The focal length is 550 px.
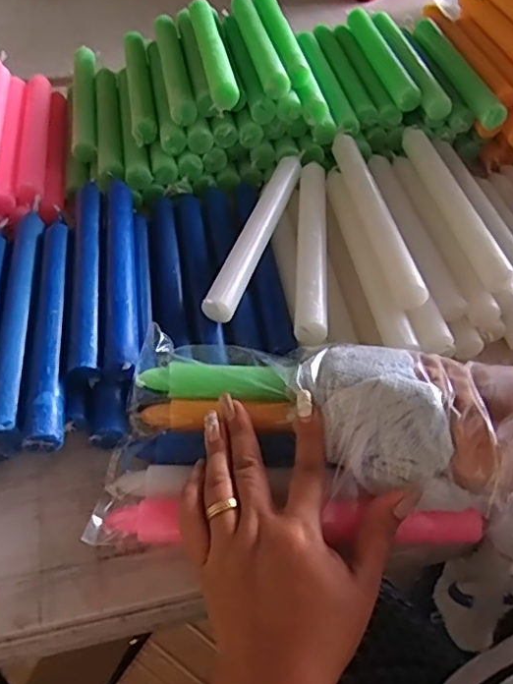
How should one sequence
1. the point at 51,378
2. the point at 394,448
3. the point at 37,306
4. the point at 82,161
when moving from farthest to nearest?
1. the point at 82,161
2. the point at 37,306
3. the point at 51,378
4. the point at 394,448

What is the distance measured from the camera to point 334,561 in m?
0.276

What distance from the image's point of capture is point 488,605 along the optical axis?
1.162 ft

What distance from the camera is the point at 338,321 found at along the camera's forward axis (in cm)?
41.5

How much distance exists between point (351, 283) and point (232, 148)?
194 mm

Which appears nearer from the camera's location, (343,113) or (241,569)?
(241,569)

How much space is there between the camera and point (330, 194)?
18.92 inches

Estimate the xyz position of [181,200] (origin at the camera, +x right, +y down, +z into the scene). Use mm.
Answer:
(-67, -125, 489)

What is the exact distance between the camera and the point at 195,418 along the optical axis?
343mm

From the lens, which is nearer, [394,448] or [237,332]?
[394,448]

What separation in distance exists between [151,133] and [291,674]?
1.430ft

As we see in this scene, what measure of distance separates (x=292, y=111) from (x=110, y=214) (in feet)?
0.617

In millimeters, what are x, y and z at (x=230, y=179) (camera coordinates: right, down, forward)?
(-24, -152, 512)

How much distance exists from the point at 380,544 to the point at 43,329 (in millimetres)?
248

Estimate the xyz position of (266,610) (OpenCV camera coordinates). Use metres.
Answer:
(0.005, 0.129, 0.264)

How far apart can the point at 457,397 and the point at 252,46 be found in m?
0.396

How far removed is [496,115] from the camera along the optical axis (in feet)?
1.620

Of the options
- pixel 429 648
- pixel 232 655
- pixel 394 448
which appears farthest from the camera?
pixel 429 648

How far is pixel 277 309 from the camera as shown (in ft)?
1.324

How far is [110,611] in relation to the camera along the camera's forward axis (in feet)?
0.990

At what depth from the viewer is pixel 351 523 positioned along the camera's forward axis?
0.301 meters

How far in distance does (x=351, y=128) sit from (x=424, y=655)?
0.451 meters

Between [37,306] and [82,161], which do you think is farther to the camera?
[82,161]
